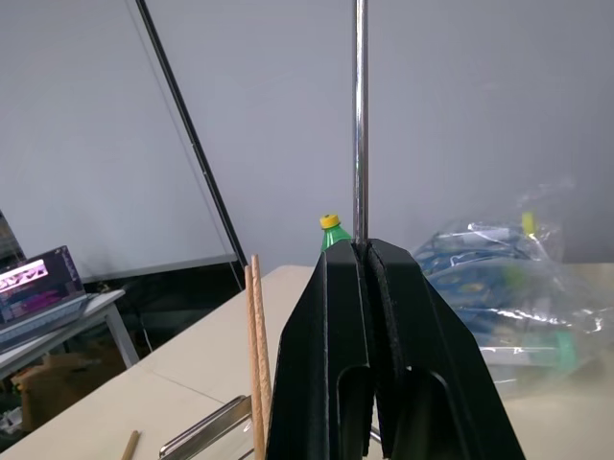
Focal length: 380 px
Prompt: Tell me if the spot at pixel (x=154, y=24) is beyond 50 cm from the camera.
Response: yep

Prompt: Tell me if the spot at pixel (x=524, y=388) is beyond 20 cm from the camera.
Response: yep

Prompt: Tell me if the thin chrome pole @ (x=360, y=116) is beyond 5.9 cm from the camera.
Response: yep

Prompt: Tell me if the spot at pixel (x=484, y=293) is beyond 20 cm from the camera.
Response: yep

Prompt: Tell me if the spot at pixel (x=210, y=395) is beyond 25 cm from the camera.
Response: yep

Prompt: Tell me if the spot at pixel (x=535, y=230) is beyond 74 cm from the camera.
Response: nope

